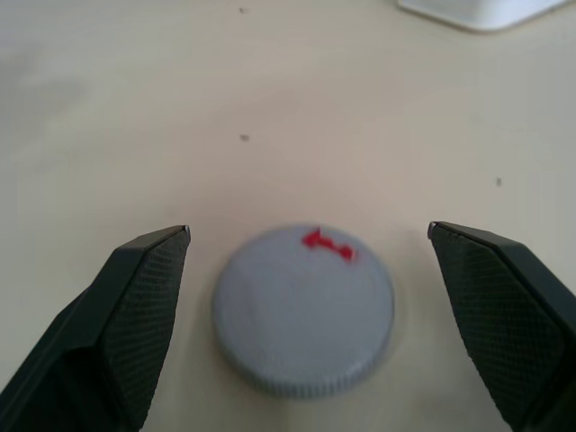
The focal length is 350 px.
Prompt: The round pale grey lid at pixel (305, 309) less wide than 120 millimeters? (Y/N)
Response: Y

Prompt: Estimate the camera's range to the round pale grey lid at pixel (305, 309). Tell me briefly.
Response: 93 millimeters from the camera.

